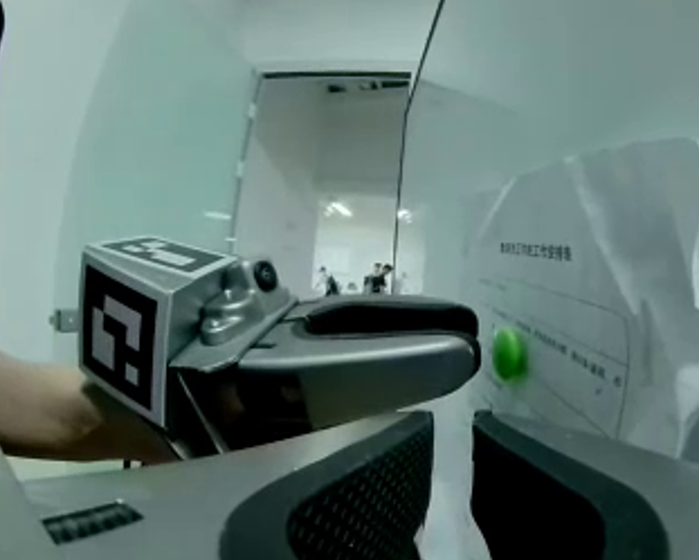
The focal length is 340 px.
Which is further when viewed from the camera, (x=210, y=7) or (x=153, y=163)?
(x=210, y=7)

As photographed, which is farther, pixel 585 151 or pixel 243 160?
pixel 243 160

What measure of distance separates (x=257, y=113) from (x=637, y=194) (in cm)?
207.3

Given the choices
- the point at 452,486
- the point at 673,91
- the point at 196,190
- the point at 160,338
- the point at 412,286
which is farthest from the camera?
the point at 196,190

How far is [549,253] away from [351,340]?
9.3 centimetres

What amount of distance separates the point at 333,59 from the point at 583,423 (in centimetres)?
206.0

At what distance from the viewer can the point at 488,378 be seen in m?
0.191

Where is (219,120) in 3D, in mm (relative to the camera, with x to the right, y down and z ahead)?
(-669, -749, 1594)

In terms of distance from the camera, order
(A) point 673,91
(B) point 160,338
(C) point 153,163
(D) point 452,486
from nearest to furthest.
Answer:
1. (A) point 673,91
2. (B) point 160,338
3. (D) point 452,486
4. (C) point 153,163

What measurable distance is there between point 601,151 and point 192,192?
1694mm

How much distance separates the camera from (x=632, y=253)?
0.077 m

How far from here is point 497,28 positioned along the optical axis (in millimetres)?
197

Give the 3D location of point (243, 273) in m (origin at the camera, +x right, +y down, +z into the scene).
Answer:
(-0.056, -0.003, 0.187)

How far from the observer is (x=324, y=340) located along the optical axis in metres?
0.152

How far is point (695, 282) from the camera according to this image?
0.054 meters

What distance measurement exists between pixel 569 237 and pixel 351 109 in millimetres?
2846

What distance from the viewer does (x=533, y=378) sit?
0.444 ft

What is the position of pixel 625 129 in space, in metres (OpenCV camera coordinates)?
(0.087, -0.049, 0.078)

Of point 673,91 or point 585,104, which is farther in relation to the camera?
point 585,104

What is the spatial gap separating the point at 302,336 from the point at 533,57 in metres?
0.190

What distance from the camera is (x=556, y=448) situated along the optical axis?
7.2cm

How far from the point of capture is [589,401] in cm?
9.4

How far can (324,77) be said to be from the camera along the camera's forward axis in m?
1.762
